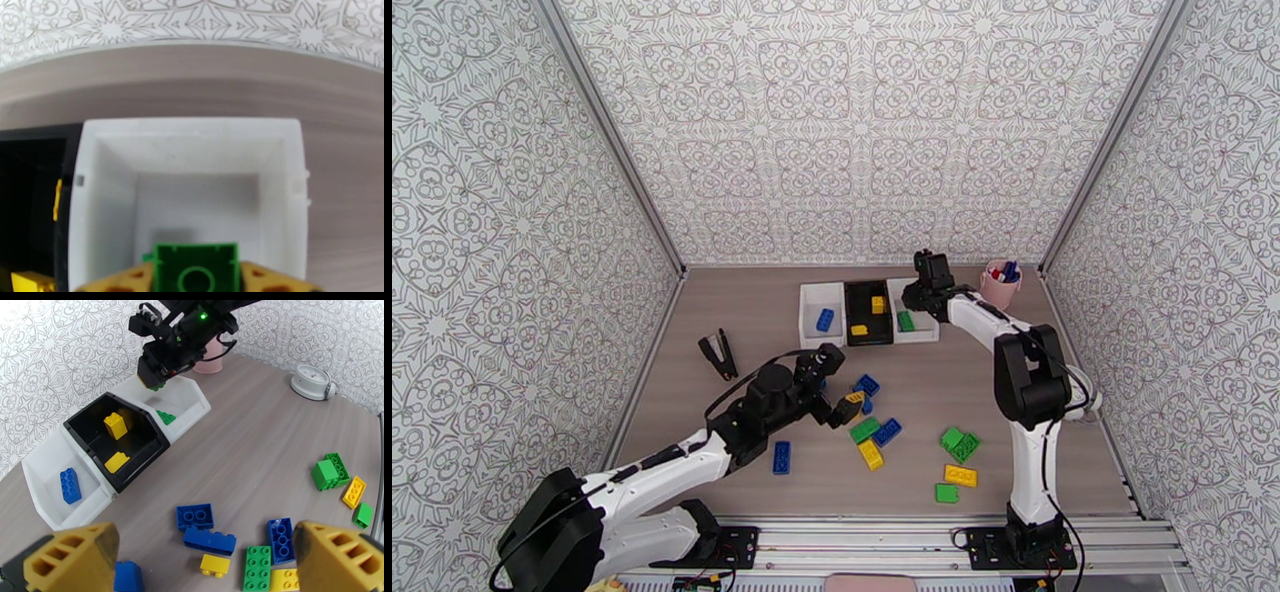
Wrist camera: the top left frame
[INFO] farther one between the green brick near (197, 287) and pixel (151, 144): pixel (151, 144)
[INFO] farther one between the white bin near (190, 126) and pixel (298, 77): pixel (298, 77)
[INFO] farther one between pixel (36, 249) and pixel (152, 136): pixel (36, 249)
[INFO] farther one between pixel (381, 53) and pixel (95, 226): pixel (381, 53)
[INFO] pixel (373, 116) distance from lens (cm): 18.8
